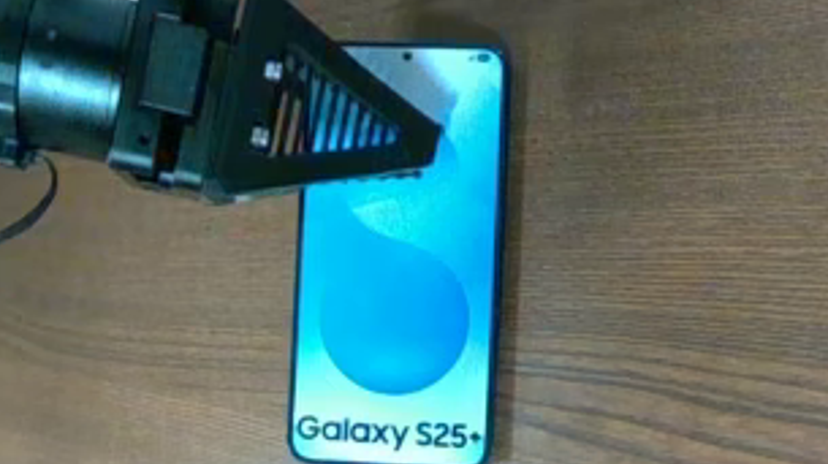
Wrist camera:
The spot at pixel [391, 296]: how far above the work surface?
2.7 centimeters
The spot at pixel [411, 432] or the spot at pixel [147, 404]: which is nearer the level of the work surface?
the spot at pixel [147, 404]
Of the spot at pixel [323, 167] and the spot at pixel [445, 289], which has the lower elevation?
the spot at pixel [445, 289]
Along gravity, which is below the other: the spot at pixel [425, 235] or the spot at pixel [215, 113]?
the spot at pixel [425, 235]
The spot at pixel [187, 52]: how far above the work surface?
12.5 centimeters
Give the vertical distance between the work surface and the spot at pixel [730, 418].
0.0 centimeters
